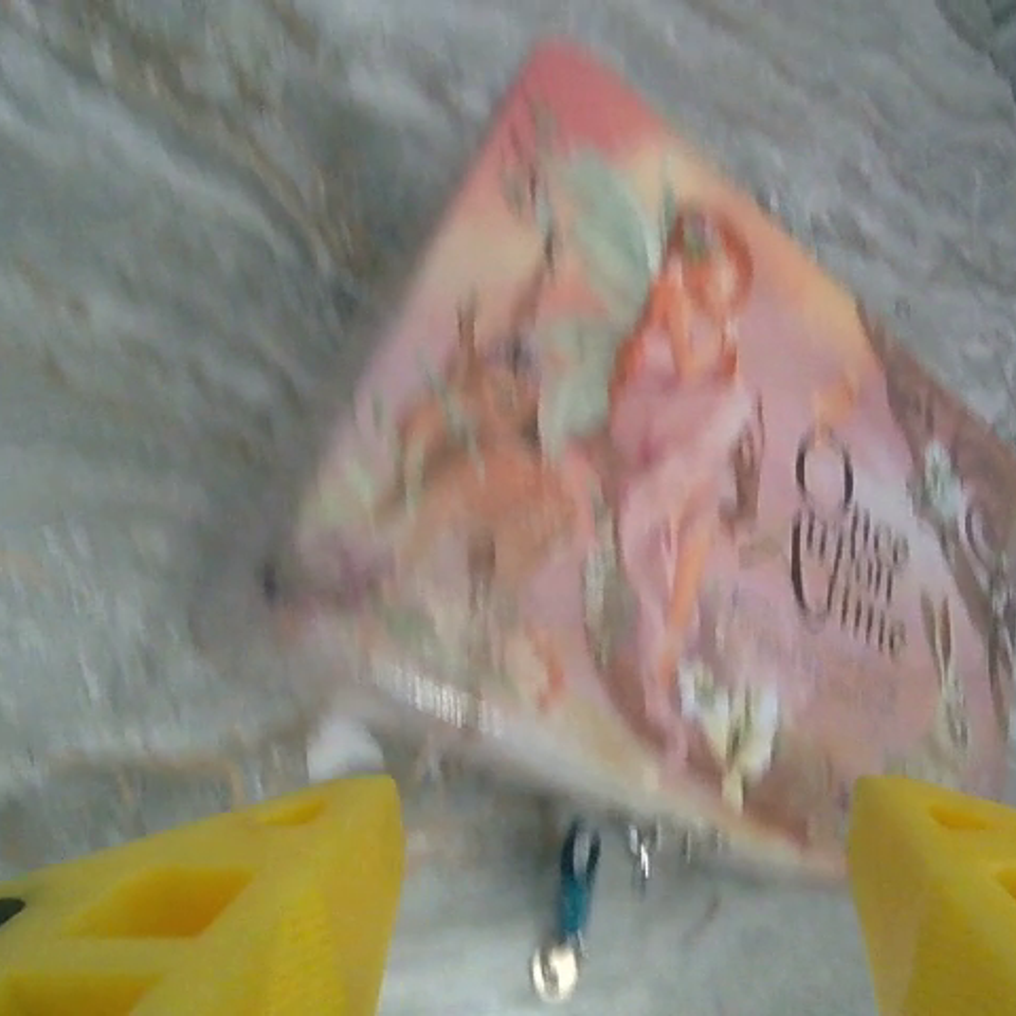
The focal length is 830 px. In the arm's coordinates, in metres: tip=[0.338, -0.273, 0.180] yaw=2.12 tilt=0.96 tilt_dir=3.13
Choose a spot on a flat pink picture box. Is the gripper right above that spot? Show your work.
Flat pink picture box: pixel (667, 487)
Spot straight below the gripper: (251, 795)
Gap right in the image ≈ 0.070 m
Gap up in the image ≈ 0.077 m
Image right, in the arm's axes = (cos(yaw), sin(yaw)) = (cos(2.12), sin(2.12)) = (-0.522, 0.853)
Image up, in the arm's axes = (-sin(yaw), cos(yaw)) = (-0.853, -0.522)
Move = gap right × image right + gap up × image up = 0.070 × (-0.522, 0.853) + 0.077 × (-0.853, -0.522) = (-0.102, 0.020) m
Target = tip + move = (0.338, -0.273) + (-0.102, 0.020) = (0.236, -0.253) m
Distance to move = √((-0.102)² + 0.020²) = 0.104 m
Lined up (within 0.02 m)? 0.104 ≥ 0.02, so no
